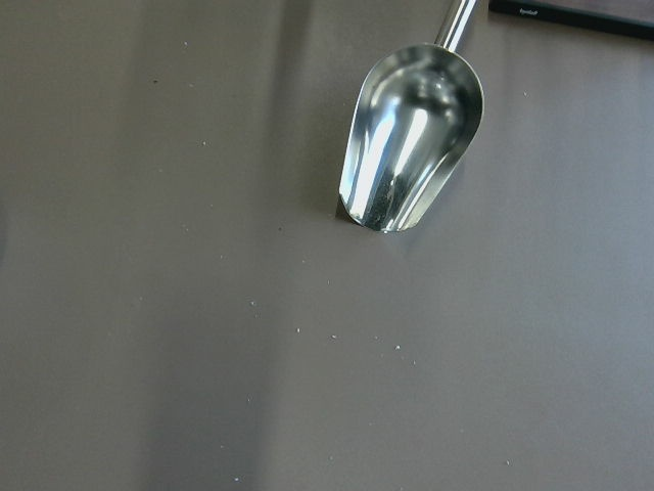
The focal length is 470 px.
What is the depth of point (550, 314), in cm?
38.6
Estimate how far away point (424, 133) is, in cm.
38.2
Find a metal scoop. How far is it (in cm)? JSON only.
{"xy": [419, 109], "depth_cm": 38.5}
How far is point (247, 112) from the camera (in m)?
0.405
